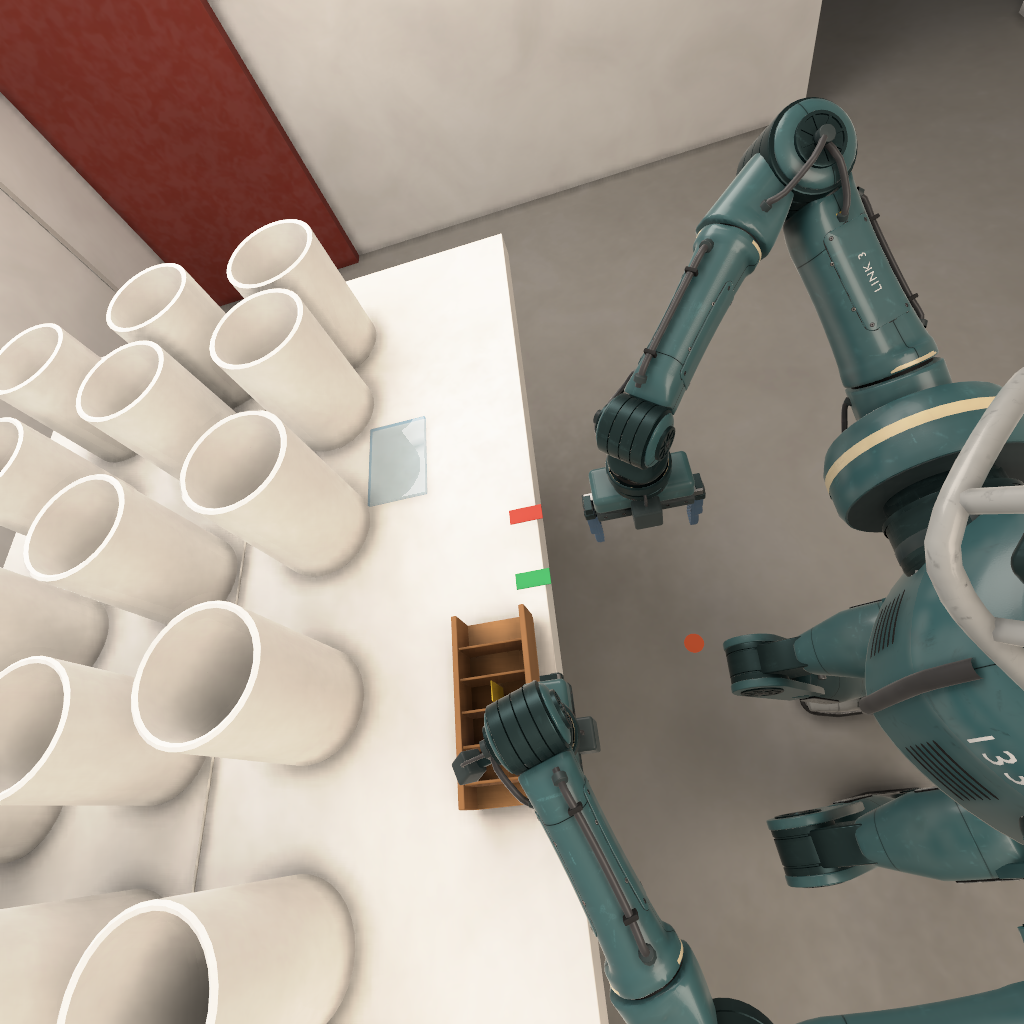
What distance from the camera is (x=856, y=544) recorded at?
1492 mm

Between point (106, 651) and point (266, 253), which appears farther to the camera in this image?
point (266, 253)

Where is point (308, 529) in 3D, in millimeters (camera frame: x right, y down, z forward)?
(-331, 28, 927)

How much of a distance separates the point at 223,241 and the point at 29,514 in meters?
1.866

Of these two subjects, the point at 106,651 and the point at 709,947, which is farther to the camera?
the point at 709,947

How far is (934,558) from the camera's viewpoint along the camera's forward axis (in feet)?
1.068

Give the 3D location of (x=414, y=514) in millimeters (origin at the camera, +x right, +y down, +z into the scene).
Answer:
(-180, 5, 1050)

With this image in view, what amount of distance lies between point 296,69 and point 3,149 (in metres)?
1.005

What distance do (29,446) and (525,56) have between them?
6.601 ft

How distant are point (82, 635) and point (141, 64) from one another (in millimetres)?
1960

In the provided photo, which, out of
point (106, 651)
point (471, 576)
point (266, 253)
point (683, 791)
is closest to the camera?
point (471, 576)

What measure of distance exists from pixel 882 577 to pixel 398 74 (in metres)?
2.264

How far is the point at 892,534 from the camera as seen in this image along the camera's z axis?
555 mm

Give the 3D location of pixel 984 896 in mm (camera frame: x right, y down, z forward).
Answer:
(938, 763, 1131)

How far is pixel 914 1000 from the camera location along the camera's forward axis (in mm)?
1092

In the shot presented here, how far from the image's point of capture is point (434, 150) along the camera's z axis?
2.269 meters

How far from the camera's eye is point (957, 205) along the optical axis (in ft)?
6.177

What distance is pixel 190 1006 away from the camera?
69.8 centimetres

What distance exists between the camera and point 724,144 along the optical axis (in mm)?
2320

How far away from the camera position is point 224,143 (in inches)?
83.97

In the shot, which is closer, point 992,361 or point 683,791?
point 683,791

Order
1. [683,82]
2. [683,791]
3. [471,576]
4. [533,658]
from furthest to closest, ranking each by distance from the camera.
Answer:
[683,82], [683,791], [471,576], [533,658]

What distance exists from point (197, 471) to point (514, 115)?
2003 millimetres
